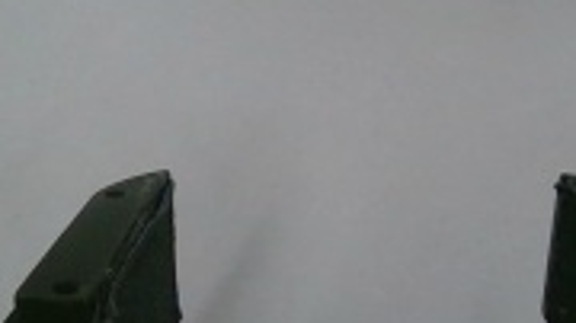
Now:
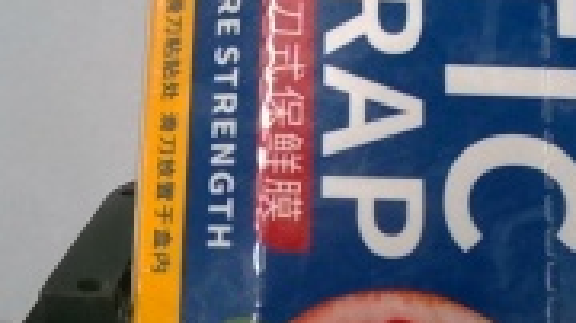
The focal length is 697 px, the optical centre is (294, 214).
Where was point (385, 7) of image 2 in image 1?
out of view
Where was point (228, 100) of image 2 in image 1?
out of view
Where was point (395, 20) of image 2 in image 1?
out of view
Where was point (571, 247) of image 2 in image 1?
out of view
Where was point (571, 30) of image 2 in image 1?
out of view
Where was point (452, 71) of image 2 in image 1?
out of view
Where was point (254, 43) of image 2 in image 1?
out of view
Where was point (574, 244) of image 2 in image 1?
out of view
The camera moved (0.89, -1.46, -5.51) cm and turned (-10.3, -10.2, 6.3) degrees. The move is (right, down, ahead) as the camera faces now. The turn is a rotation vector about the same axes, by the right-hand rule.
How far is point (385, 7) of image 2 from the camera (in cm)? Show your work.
Same point in image 1: out of view, so can't triangulate
Depth ≈ 7.5 cm
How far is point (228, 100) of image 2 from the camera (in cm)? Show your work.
Same point in image 1: out of view, so can't triangulate
Depth ≈ 7.4 cm
